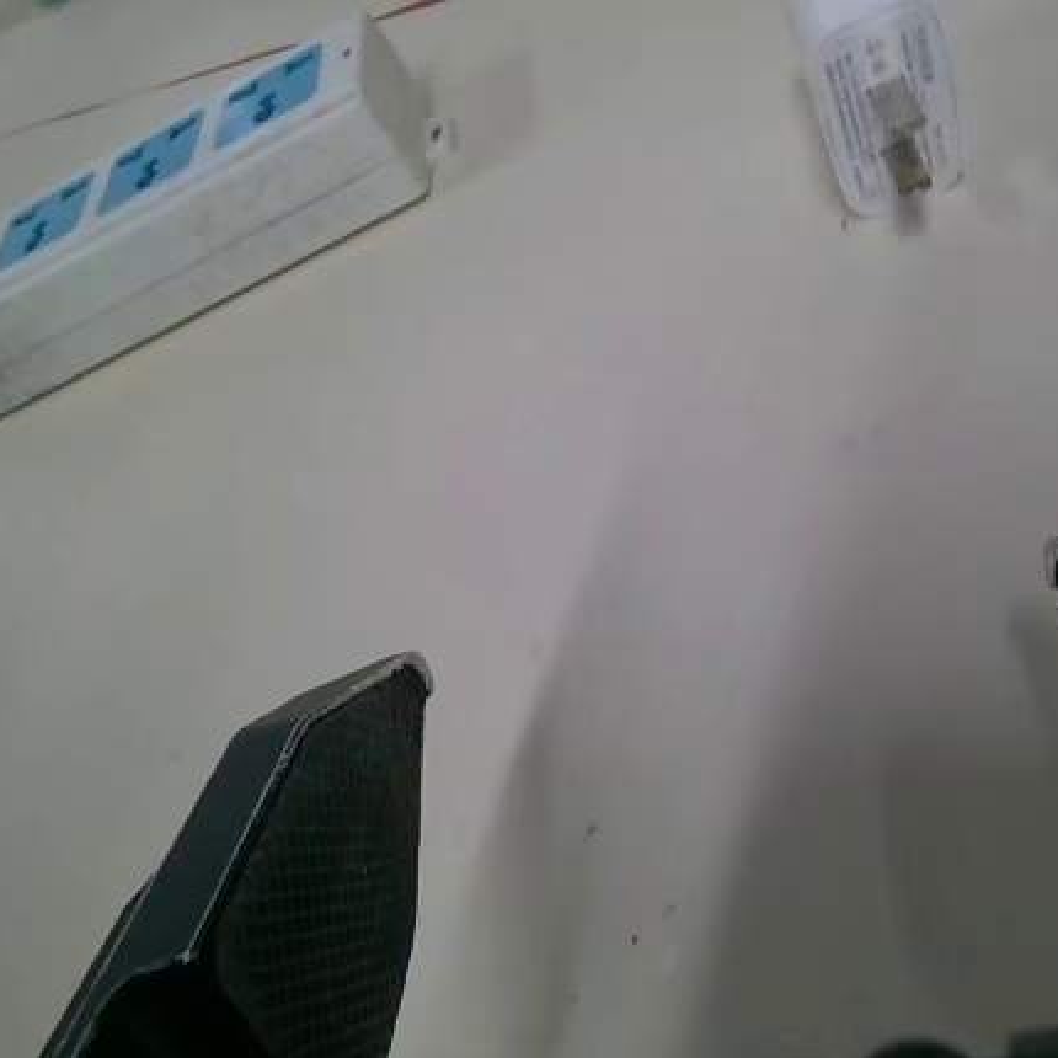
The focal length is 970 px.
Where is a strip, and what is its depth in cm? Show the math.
Position in the image: (134, 217)
Edges: (94, 167), (176, 324)
Span in pixels = √((176 − 94)² + (324 − 167)²) = 177 px
True span ≈ 4.8 cm
Distance = focal length × true span ÷ span in pixels = 970 × 4.8 ÷ 177 = 26.3 cm
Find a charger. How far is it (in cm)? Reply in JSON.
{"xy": [877, 92], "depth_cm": 16.1}
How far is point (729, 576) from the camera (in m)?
0.148
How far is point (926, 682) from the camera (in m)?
0.127
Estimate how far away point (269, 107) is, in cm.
24.1
